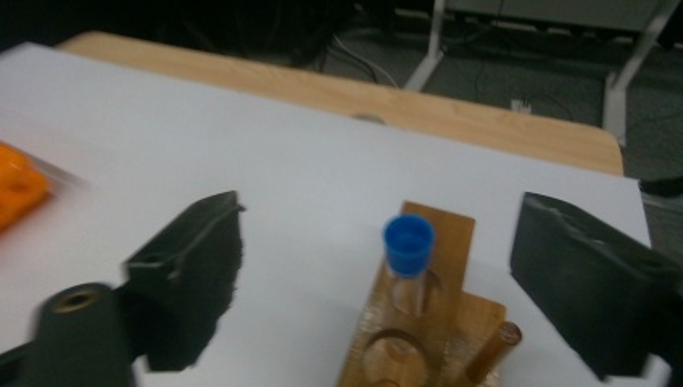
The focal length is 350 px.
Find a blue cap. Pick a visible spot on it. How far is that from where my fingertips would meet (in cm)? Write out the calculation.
Where the fingertips would meet: at (368, 213), depth ~ 11.2 cm
Blue cap: at (408, 231), depth ~ 11.4 cm
Ahead = object depth - fingertip depth = 11.4 - 11.2 = 0.2 cm
Right of the fingertips ~ 1.3 cm
Down from the fingertips ~ 0.6 cm
Straight-line distance = sqrt(ahead**2 + right**2 + down**2) = sqrt(0.2**2 + 1.3**2 + 0.6**2) = 1.4 cm
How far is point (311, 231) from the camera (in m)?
0.270
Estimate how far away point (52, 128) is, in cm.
38.4
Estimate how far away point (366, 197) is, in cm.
29.0
